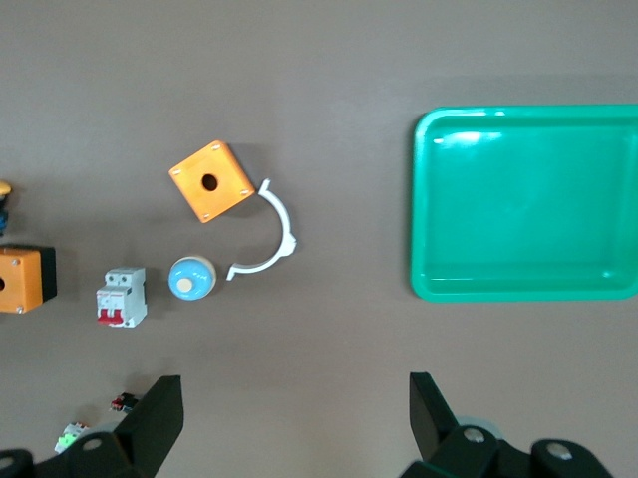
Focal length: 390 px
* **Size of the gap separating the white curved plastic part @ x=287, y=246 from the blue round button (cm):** 1.3 centimeters
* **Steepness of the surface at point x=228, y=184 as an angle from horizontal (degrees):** 4°
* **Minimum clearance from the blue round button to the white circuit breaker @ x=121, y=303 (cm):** 4.5 centimeters
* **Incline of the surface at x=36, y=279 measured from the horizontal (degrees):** 89°
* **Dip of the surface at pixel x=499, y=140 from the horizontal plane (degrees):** 2°
